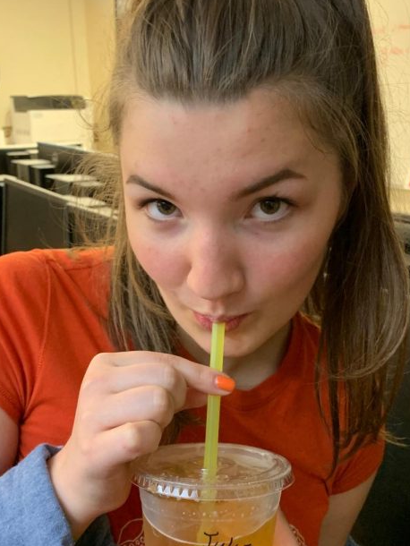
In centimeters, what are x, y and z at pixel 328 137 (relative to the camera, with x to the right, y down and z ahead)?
(14, -15, 70)

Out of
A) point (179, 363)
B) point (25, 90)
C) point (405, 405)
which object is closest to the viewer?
point (179, 363)

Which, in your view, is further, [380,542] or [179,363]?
[380,542]

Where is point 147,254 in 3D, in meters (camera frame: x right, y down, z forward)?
(-0.07, -0.02, 0.72)

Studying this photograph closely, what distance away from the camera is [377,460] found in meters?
0.94

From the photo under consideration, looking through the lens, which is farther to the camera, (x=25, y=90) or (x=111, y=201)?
(x=25, y=90)

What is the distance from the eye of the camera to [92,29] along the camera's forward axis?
6.93 meters

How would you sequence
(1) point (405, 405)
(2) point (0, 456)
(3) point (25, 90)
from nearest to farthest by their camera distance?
(2) point (0, 456) < (1) point (405, 405) < (3) point (25, 90)

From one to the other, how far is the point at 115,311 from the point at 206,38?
37 centimetres

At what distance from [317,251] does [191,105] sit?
219 mm

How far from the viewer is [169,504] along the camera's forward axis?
593 millimetres

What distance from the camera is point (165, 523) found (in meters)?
0.60

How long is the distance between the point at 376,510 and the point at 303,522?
7.5 inches

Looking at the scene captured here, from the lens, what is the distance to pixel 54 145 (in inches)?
142

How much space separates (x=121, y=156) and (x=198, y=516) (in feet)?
1.34

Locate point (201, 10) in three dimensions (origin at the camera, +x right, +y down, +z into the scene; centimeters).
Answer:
(0, -28, 68)

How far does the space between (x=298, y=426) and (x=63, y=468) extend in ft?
1.33

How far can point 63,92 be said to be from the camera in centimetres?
704

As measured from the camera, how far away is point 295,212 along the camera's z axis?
68 centimetres

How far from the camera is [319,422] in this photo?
92cm

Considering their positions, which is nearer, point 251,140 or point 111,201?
point 251,140

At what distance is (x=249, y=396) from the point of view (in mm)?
879

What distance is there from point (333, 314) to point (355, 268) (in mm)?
81
